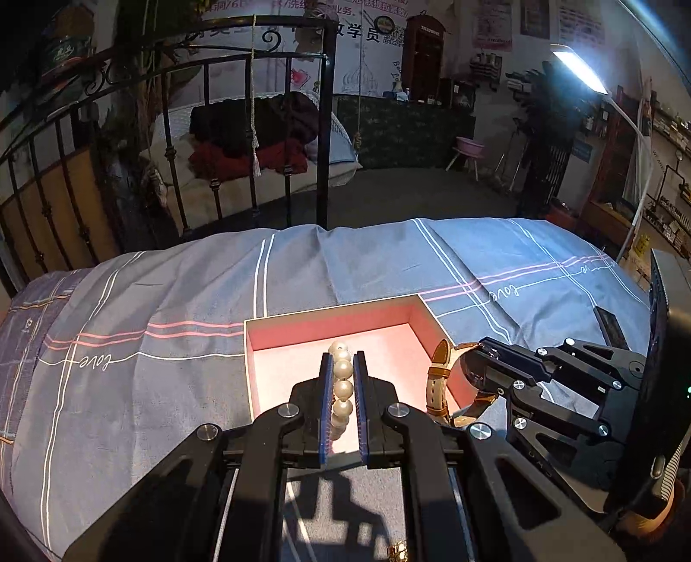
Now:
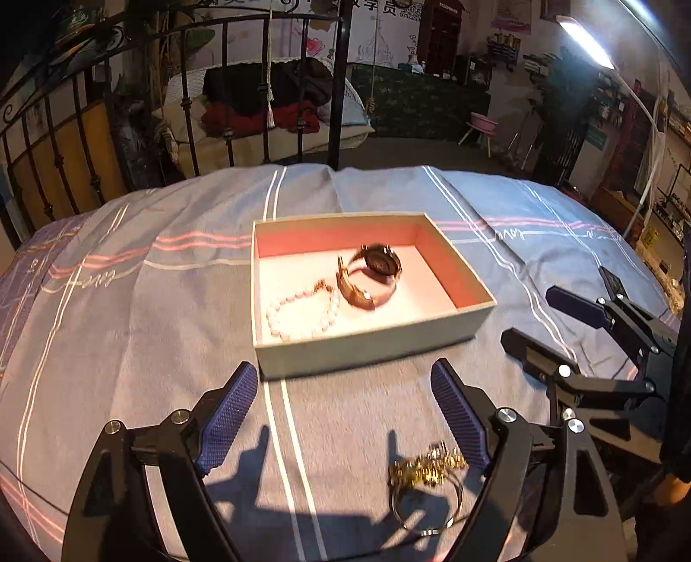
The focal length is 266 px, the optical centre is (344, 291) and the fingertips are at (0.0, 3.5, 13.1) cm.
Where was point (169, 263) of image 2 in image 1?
[163, 354]
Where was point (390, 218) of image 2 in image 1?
[382, 302]
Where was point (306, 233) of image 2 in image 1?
[298, 325]
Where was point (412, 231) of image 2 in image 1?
[405, 311]
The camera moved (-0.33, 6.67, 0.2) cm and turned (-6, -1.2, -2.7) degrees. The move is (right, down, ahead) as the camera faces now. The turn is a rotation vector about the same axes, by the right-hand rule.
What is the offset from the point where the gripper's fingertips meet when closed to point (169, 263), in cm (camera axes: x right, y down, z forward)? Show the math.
Match in image 1: (163, 354)
Lens distortion: too large to triangulate
Depth by eye ≈ 25.4 cm
Right of the camera ≈ -20.1 cm
Down from the camera ≈ -3.2 cm
From the fingertips = (right, down, depth) - fingertips = (-20.1, -3.2, 25.4) - (0.0, 3.5, 13.1) = (-20.1, -6.7, 12.3) cm
Between the fingers? no
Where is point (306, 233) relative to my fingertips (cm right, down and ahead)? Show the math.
Match in image 1: (298, 325)
Lens distortion: small
Corrected for the turn = (298, 325) rotated by (6, 1.2, 2.7) degrees = (303, 295)
Parallax in y = 295 - 233 = 62 px
Pixels from centre = 295 - 291 = 4 px
Depth = (focal length * move down - pixels from centre * move ahead) / parallax = (266 * 6.67 - 4 * 0.2) / 62 = (1774.22 - 0.8) / 62 = 1773.42 / 62 = 28.6 cm
Right of the camera ≈ -4.2 cm
Down from the camera ≈ -6.3 cm
From the fingertips = (right, down, depth) - fingertips = (-4.2, -6.3, 28.6) - (0.0, 3.5, 13.1) = (-4.2, -9.8, 15.5) cm
Between the fingers? no
